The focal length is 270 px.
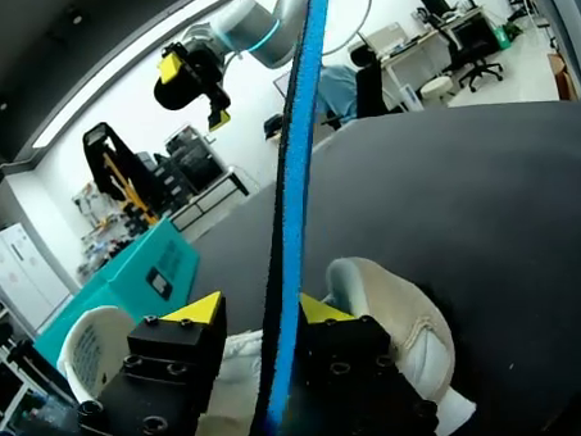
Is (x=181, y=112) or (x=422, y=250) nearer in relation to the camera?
(x=422, y=250)

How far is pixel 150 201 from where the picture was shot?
234.0 centimetres

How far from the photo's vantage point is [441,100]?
1.99 m

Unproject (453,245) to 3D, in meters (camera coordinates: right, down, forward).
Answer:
(0.153, 0.029, 0.220)

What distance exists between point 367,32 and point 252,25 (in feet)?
11.23

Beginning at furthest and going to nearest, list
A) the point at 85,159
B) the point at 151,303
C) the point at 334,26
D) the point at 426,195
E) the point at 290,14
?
the point at 334,26 > the point at 85,159 > the point at 290,14 > the point at 151,303 > the point at 426,195

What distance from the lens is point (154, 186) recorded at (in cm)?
234.7

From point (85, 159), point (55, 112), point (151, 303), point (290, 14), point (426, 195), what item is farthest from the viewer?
point (85, 159)

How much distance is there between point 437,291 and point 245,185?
294.9 centimetres

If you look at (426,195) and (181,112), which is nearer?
(426,195)

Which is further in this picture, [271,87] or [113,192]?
[271,87]

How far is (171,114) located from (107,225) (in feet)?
5.24

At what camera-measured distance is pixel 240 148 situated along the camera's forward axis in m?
2.96

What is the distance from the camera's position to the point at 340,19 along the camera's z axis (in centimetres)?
281.0

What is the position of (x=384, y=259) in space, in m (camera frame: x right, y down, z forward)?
(0.099, 0.045, 0.272)

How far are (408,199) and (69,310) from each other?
0.71 metres

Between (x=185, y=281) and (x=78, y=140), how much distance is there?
10.958 feet

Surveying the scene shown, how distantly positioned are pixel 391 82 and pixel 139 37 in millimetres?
3010

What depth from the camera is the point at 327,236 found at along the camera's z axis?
15.24 inches

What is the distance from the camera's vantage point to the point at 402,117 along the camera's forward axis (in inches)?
24.20

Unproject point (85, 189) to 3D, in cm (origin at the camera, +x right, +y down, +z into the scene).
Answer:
(-259.6, -31.1, 272.1)

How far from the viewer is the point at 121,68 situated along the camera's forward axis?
233.2cm

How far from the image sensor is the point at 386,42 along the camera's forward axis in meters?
2.99
